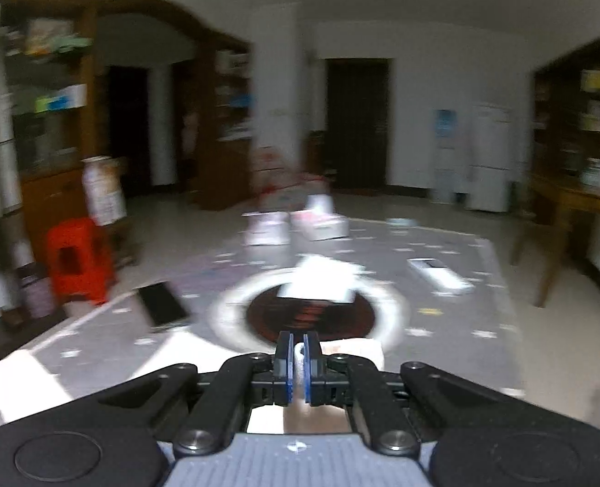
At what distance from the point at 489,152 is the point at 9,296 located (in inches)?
196.08

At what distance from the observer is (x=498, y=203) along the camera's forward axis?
393.2 centimetres

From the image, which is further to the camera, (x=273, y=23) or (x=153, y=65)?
(x=153, y=65)

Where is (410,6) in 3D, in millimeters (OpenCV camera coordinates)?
(1393, -3019, 3394)

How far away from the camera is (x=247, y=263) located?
2.461 ft

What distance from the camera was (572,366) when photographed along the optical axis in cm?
121.4

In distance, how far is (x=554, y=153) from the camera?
3290 millimetres

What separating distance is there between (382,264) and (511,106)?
14.965 feet

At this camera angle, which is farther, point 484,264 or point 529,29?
point 529,29

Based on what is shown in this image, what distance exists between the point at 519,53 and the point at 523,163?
1.621 meters

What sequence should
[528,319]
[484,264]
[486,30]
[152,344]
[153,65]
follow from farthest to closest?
[153,65] → [486,30] → [528,319] → [484,264] → [152,344]

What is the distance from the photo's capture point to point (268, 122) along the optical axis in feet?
13.929

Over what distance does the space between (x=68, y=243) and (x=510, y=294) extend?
2807mm

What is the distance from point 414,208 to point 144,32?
3912 millimetres

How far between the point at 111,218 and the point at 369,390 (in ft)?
7.916

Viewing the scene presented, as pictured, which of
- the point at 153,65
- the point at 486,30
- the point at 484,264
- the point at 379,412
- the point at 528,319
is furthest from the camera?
the point at 153,65

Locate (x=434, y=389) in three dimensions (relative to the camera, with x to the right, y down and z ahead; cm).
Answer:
(3.4, 3.7, 7.6)

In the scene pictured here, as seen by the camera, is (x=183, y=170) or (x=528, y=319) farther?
(x=183, y=170)

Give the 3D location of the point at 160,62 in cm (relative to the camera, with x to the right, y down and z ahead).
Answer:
(-208.3, -275.9, 431.4)

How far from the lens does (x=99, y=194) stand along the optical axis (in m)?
1.982

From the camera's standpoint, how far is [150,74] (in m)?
4.436

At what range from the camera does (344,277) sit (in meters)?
0.667

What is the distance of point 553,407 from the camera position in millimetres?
1009
